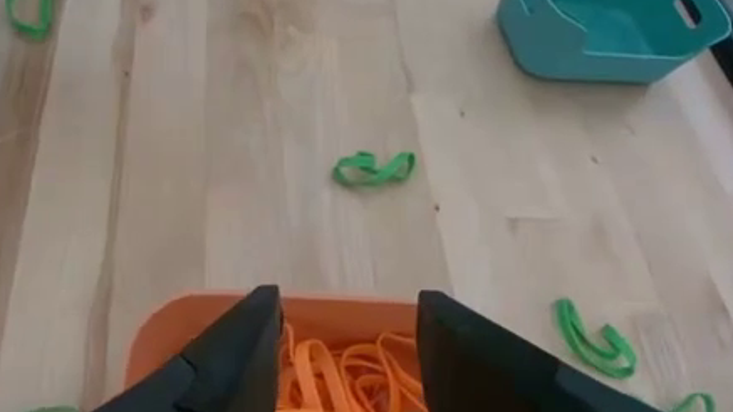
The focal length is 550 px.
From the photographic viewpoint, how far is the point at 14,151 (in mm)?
280

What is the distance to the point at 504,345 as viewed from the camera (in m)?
0.082

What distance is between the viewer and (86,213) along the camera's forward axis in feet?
0.902

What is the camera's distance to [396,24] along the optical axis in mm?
423

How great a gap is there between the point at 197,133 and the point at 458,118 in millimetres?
181

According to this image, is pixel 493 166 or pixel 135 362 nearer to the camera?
pixel 135 362

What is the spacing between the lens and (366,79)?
38.5 centimetres

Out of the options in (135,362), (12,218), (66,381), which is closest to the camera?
(135,362)

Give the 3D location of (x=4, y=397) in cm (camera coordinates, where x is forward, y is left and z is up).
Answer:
(22.2, 16.1, -8.6)

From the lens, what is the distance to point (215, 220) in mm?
296

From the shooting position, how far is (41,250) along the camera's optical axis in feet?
0.847

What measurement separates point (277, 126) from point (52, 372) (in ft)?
0.619

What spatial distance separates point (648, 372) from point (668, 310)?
0.049m

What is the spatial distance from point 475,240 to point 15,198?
0.263 meters

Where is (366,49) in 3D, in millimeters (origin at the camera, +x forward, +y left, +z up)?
(399, 1, 114)

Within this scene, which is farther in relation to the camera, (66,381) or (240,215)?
(240,215)

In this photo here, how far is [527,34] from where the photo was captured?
415 millimetres

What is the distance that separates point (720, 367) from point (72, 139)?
40.5cm

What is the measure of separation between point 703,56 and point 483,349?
537 millimetres

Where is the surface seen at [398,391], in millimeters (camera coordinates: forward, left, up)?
(251, -14, -85)

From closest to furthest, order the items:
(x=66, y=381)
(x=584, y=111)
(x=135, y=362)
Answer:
(x=135, y=362) < (x=66, y=381) < (x=584, y=111)

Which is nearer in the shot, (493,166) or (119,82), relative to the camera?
(119,82)

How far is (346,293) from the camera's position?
29.8 cm
